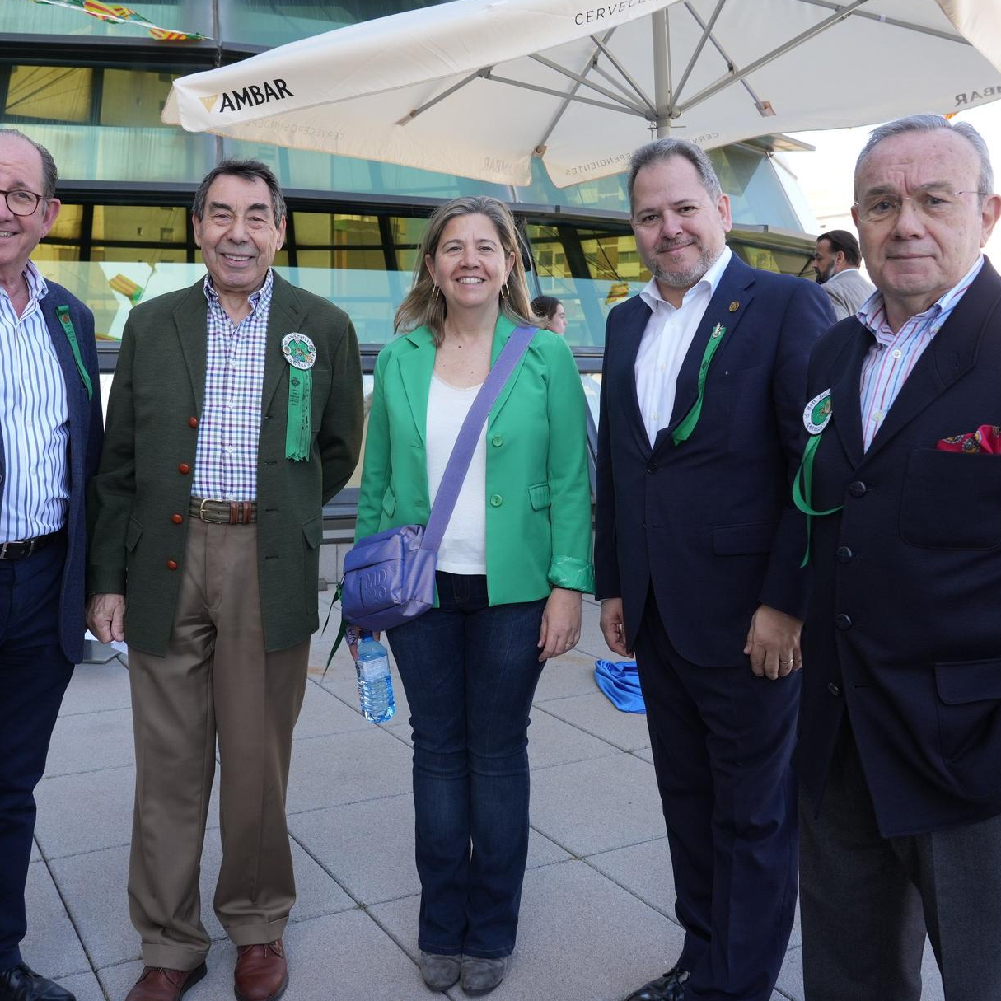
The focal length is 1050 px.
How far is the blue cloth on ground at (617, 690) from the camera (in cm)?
553.5
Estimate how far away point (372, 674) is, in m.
3.111
